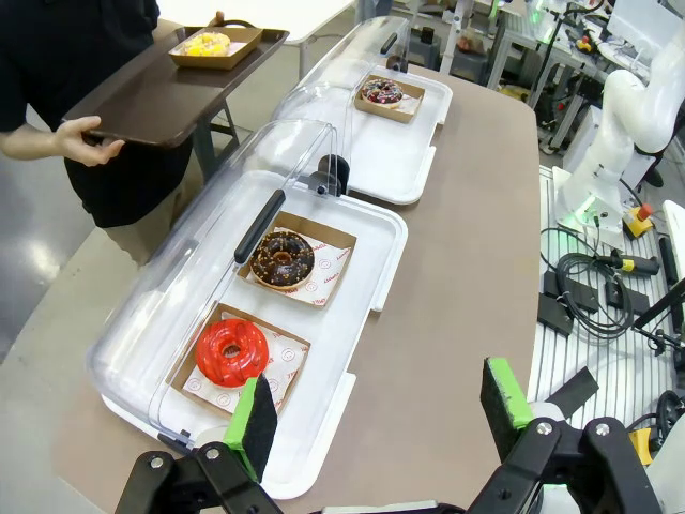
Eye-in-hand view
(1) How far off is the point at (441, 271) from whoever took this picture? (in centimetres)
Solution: 60.0 centimetres
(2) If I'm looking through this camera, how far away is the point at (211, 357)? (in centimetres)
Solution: 45.1 centimetres
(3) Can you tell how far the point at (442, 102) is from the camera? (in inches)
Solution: 33.0 inches
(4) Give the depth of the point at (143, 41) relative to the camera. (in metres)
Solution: 0.559 metres
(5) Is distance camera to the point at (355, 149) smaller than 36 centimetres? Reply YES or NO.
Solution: NO
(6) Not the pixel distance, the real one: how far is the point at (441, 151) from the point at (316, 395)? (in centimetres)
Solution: 55.1 centimetres
